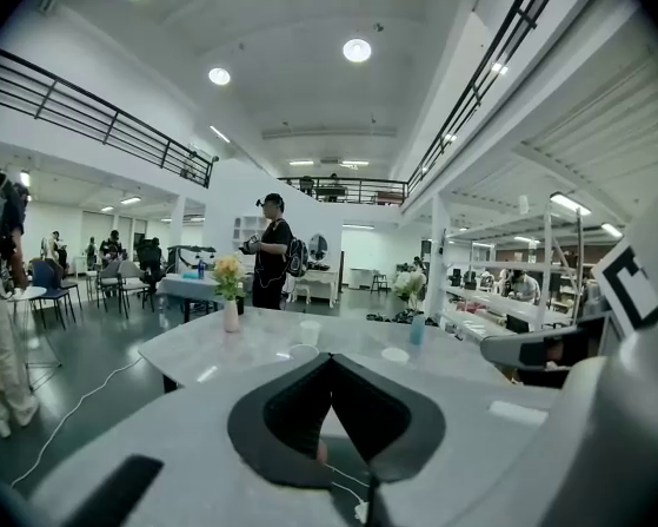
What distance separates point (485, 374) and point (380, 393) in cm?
64.7

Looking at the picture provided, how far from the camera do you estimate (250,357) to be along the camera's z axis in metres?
0.475

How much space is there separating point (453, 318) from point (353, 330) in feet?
8.134

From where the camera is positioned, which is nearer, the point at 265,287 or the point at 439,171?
the point at 265,287

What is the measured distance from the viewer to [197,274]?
59.98 inches

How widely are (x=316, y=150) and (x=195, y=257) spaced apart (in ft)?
17.745

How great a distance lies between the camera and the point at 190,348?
0.451 m

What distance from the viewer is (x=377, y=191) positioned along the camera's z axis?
17.587ft

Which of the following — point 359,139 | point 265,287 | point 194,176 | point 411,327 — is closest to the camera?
point 411,327

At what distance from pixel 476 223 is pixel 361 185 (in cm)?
364.4

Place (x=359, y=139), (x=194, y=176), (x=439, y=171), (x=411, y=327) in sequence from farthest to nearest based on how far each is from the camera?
(x=359, y=139)
(x=194, y=176)
(x=439, y=171)
(x=411, y=327)

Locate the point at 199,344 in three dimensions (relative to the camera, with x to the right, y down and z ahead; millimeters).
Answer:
(-430, 267, 485)

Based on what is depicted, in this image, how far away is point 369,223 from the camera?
5.589 meters

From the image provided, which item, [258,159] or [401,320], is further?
[258,159]

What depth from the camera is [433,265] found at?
9.172ft

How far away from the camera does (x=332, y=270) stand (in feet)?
12.513

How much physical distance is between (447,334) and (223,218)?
4853mm

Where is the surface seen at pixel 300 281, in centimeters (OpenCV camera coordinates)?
(-60.4, 37.6, 375.4)

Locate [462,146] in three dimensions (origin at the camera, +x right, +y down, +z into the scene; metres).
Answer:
(1.784, -1.590, 1.813)

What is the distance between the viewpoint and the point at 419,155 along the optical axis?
4682mm

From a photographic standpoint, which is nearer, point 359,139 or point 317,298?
point 317,298

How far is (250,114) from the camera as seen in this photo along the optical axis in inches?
181.72

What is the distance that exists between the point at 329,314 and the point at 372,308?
110.1cm
